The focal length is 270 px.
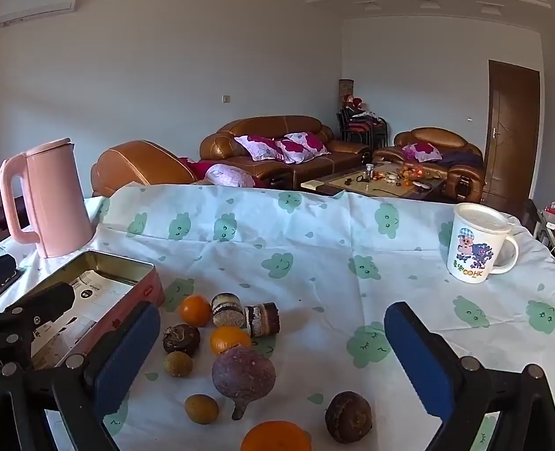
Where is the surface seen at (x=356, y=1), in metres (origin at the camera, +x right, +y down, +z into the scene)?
(1.208, -3.367, 2.946)

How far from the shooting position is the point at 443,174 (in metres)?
2.51

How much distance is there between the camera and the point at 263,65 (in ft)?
10.00

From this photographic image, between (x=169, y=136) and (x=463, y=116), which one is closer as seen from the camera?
(x=169, y=136)

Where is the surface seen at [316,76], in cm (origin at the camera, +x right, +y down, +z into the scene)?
(62.1, -233.0, 378.1)

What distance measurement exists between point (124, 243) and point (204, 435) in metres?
0.38

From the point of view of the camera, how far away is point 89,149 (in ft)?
6.36

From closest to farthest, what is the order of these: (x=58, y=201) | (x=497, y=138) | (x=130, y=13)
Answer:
(x=58, y=201) < (x=130, y=13) < (x=497, y=138)

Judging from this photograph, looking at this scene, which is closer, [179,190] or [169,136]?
[179,190]

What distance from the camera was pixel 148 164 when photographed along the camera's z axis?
129.8cm

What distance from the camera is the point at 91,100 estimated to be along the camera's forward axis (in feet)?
5.93

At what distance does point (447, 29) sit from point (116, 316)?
4.88 m

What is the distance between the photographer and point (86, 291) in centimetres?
31.4

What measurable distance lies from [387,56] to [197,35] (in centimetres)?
305.1

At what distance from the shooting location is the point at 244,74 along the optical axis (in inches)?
114.13

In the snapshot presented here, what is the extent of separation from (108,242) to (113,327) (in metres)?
0.26

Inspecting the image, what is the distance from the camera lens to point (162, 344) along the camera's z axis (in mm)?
246

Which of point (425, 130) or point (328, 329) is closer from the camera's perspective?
point (328, 329)

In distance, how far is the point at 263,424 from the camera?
0.497 ft

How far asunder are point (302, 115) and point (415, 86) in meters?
1.91

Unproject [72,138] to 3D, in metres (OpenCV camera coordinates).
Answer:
(-1.780, -0.762, 1.779)

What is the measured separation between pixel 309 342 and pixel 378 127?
426.5cm

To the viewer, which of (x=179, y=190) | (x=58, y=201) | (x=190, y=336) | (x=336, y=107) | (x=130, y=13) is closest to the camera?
(x=190, y=336)
